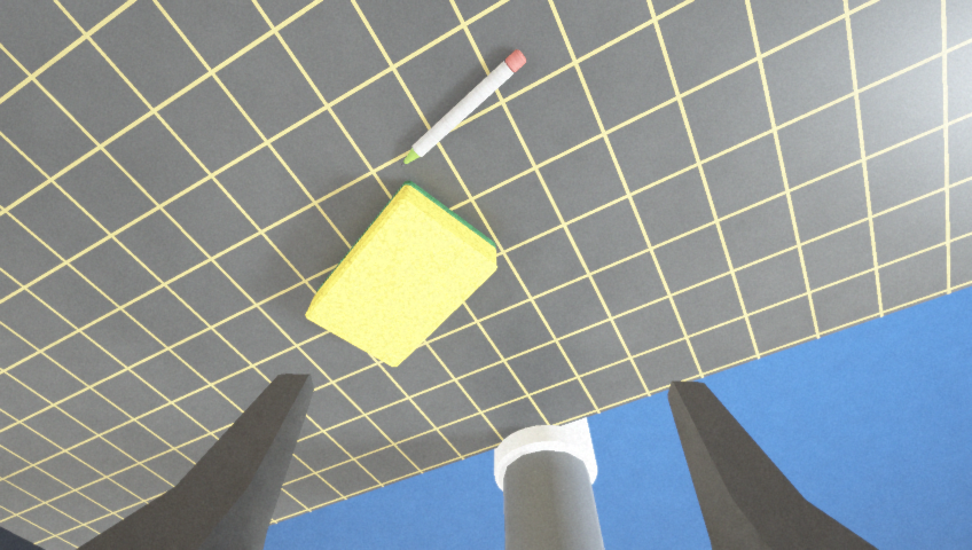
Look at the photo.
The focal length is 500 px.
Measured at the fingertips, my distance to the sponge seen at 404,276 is 21.7 cm.
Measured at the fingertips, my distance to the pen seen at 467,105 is 20.8 cm.
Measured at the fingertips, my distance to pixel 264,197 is 26.3 cm.
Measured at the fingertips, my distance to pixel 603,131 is 22.7 cm.
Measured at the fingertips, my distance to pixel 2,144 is 35.6 cm.
